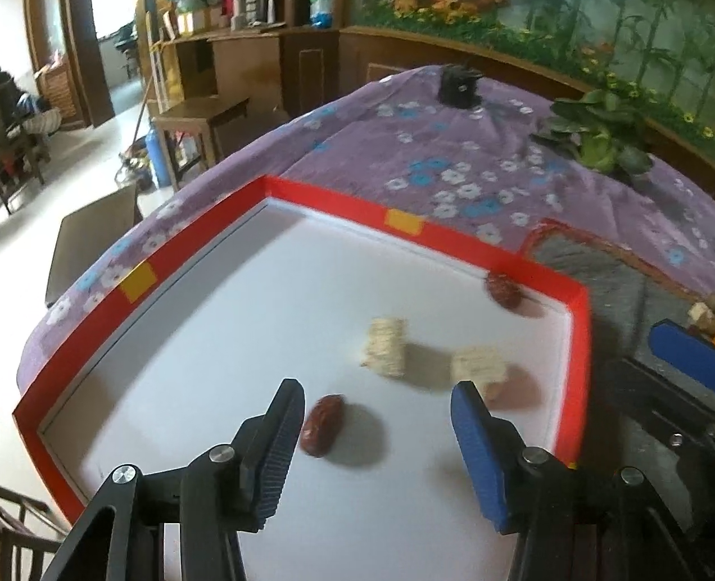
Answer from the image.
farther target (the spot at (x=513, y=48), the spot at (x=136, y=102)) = The spot at (x=136, y=102)
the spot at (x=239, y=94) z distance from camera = 1.405 meters
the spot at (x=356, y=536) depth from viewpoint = 0.120 meters
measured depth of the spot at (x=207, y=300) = 0.207 meters
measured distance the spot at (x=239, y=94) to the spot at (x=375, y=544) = 1.760 meters
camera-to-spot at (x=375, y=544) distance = 0.118 meters
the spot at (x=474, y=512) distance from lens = 0.127 meters
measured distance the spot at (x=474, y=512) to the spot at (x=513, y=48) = 1.431 meters
